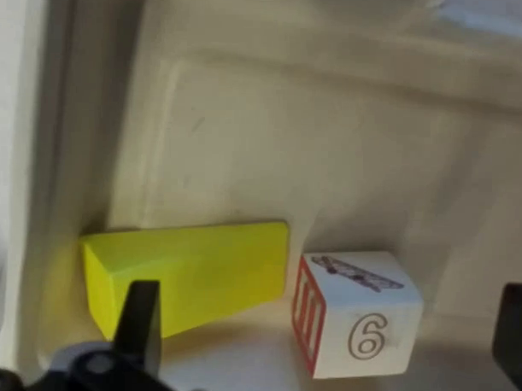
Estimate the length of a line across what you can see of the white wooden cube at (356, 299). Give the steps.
Actual size ≈ 3.9 cm
Opposite edges: (356, 251), (358, 377)
Apparent size = √((358 − 356)² + (377 − 251)²) = 126 px
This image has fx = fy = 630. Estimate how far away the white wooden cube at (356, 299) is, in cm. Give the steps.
Distance = focal length × actual size / apparent size = 630 × 3.9 / 126 = 19.5 cm
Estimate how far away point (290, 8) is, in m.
0.164
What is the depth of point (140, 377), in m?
0.113
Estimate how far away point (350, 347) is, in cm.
18.9
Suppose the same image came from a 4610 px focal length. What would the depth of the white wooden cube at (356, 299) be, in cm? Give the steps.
Distance = focal length × actual size / apparent size = 4610 × 3.9 / 126 = 142.7 cm
